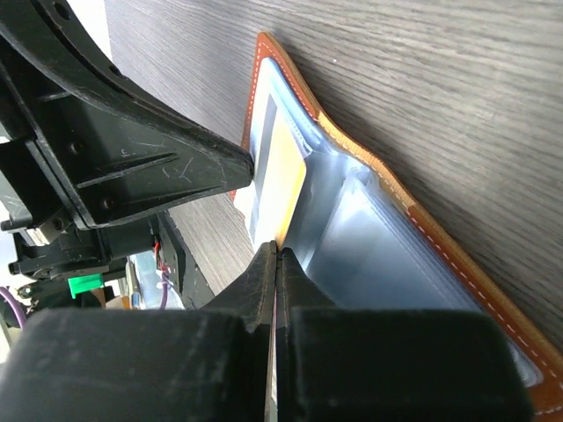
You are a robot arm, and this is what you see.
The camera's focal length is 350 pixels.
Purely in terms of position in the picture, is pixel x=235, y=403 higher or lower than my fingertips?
Pixel x=235, y=403 is lower in the picture.

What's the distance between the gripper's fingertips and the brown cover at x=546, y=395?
Estimated at 98 mm.

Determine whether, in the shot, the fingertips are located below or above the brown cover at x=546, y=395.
In the shot, the fingertips are above the brown cover at x=546, y=395.

